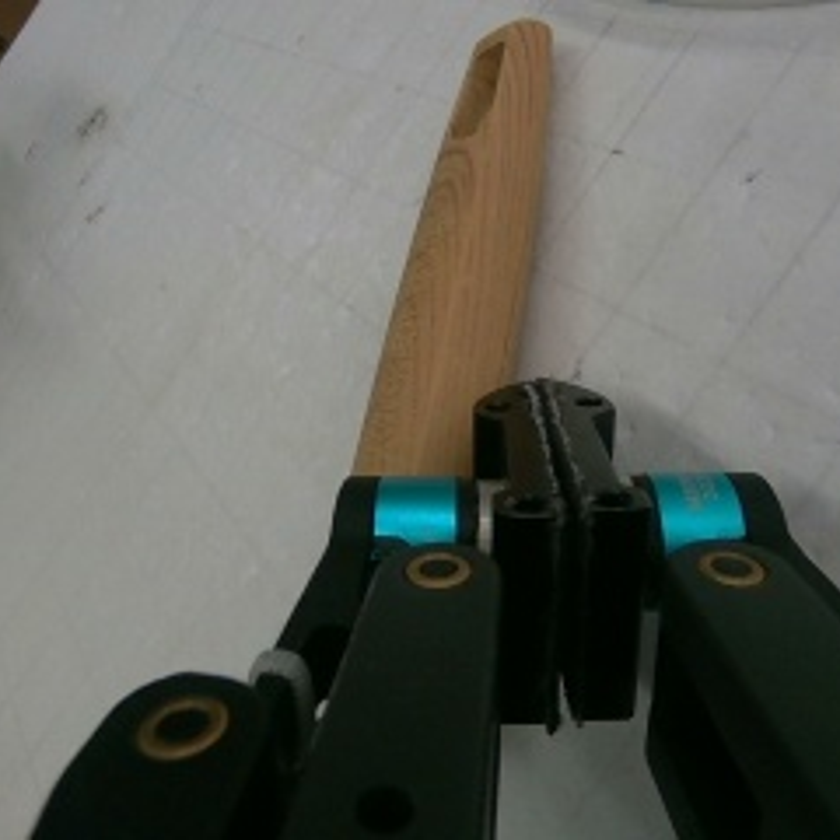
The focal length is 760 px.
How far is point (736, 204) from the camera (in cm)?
10.9
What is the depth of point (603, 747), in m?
0.09
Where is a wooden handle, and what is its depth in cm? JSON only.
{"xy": [460, 295], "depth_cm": 10.6}
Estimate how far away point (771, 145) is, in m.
0.11
